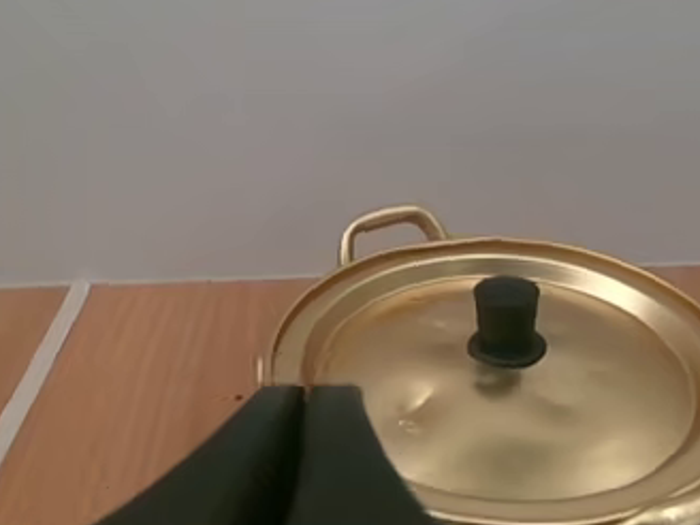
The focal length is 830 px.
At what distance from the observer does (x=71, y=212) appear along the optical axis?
484 mm

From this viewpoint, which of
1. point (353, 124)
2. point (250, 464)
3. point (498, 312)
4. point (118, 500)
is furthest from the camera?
point (353, 124)

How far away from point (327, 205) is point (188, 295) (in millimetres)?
99

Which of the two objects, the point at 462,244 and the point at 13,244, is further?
the point at 13,244

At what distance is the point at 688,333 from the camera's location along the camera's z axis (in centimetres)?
30.7

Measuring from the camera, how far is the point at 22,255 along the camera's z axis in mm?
496

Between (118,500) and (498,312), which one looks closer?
(498,312)

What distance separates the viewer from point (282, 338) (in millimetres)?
313

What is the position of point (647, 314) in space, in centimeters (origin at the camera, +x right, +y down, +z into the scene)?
(11.8, 2.1, 32.3)

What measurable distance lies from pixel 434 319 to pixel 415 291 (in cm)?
2.8

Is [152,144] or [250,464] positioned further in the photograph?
[152,144]

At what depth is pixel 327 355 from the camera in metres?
0.306

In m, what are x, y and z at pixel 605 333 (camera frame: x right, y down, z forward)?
(0.097, 0.027, 0.312)

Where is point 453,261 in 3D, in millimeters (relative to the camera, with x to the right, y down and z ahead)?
(45, -1, 358)

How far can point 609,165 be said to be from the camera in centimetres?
47.4

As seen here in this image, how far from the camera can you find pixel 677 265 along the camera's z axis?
50.5 cm

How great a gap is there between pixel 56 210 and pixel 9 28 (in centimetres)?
10.4

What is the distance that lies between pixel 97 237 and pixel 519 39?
26.6cm

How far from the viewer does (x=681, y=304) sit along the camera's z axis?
321mm

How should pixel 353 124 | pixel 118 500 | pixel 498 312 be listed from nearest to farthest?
1. pixel 498 312
2. pixel 118 500
3. pixel 353 124

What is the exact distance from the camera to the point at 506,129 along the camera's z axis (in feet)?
1.519

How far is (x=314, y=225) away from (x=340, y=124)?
0.064m

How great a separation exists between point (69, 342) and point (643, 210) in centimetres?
33.6
